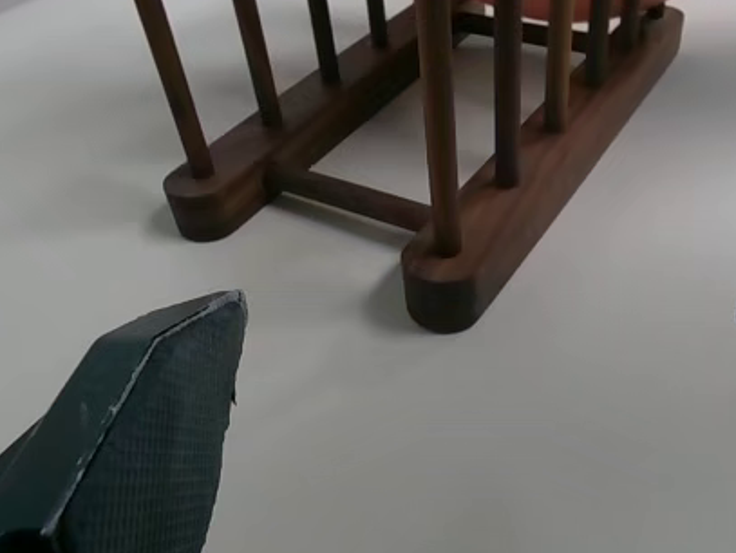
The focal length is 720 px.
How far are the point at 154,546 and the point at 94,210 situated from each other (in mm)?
212

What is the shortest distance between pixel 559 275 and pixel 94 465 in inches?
6.56

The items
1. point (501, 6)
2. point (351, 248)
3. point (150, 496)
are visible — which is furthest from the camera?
point (351, 248)

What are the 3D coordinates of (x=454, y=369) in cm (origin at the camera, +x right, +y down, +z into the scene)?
(2.3, 2.4, 18.7)

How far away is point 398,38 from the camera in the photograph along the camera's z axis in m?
0.308

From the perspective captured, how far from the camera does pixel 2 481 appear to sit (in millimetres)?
63

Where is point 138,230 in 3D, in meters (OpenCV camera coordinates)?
(-0.078, -0.016, 0.252)

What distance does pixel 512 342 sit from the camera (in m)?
0.191

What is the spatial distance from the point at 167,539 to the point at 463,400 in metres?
0.111

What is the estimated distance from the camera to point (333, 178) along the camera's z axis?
0.237 meters

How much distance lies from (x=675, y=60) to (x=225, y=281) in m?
0.216

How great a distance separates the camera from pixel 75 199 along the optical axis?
0.889ft

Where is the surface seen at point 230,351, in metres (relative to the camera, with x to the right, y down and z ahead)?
(-0.018, 0.010, 0.098)

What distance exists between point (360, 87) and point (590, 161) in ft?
0.316

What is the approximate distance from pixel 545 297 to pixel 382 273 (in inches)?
1.95

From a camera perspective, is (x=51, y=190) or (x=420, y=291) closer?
(x=420, y=291)

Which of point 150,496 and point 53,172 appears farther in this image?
point 53,172

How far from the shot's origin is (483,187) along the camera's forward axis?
21.3 centimetres

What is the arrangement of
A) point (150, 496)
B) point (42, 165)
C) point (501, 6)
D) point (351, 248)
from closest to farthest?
1. point (150, 496)
2. point (501, 6)
3. point (351, 248)
4. point (42, 165)

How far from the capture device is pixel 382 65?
294 mm

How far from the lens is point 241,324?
105 mm

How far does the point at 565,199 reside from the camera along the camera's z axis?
230 millimetres

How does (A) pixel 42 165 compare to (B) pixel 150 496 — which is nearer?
(B) pixel 150 496
